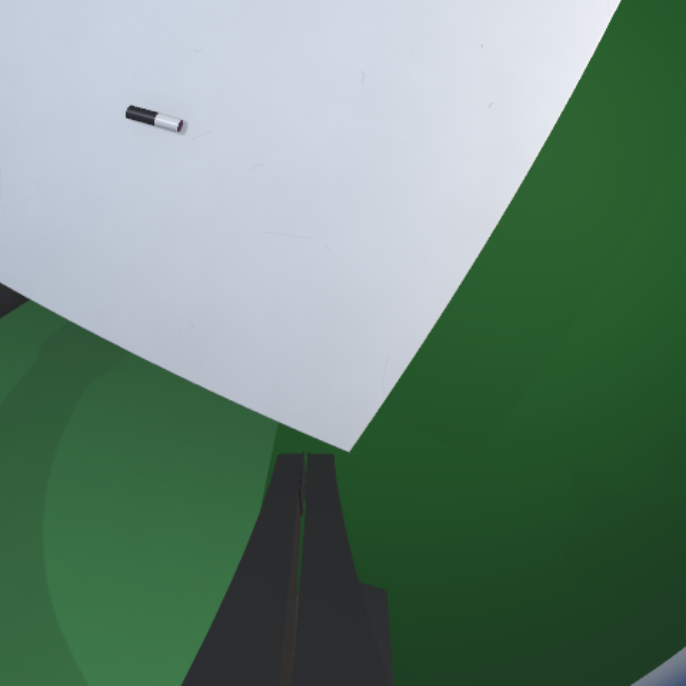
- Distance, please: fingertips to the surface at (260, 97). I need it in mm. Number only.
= 262
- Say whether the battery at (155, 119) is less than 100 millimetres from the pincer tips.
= no
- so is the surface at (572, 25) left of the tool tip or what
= no
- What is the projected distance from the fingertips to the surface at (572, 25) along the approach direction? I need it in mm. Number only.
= 233
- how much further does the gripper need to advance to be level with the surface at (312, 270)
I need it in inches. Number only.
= 8.9
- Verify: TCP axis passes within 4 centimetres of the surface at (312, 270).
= yes
